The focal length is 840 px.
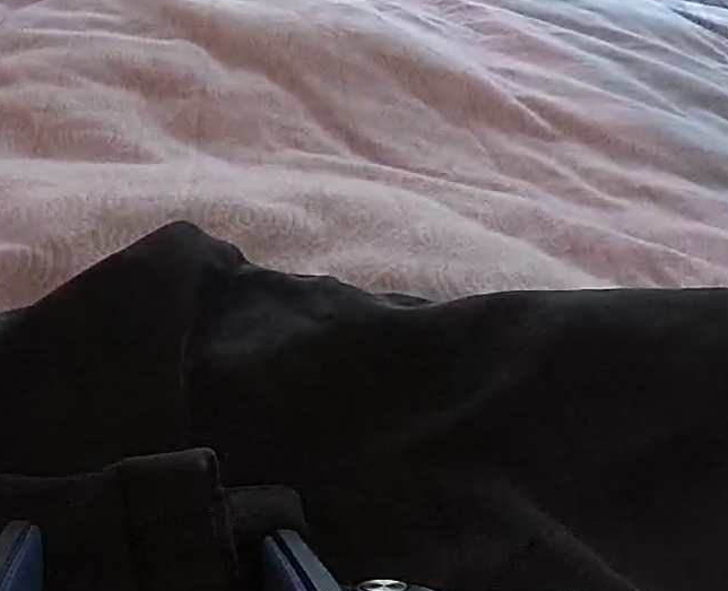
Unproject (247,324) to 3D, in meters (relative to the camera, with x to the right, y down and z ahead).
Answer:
(-0.026, 0.006, 0.185)

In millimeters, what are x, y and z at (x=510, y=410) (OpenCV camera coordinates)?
(29, 22, 164)

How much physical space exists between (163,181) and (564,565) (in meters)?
0.23

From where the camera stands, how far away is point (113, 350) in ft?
0.57

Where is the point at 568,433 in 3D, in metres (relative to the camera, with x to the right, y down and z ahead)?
(0.040, 0.026, 0.160)

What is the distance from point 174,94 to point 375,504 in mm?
290

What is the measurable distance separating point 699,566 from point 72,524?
11.3 cm

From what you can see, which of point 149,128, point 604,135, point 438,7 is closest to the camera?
point 149,128

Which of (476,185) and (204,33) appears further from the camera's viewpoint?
(204,33)

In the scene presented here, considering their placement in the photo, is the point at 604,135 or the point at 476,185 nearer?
the point at 476,185

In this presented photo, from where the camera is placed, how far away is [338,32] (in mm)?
464

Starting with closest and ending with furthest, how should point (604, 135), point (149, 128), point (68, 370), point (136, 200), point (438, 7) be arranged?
point (68, 370), point (136, 200), point (149, 128), point (604, 135), point (438, 7)

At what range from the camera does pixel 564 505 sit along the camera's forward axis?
0.497 feet

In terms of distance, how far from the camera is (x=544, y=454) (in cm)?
15.9

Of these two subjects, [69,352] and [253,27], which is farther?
[253,27]

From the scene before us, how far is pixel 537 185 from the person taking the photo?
379 mm

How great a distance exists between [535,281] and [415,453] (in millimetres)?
122

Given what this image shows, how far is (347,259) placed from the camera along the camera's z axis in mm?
261

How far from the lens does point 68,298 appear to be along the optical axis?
181 millimetres

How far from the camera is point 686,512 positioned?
0.503 ft

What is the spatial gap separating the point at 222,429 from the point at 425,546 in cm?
4.9

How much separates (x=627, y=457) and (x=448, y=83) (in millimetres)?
328

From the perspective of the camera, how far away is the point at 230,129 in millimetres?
379
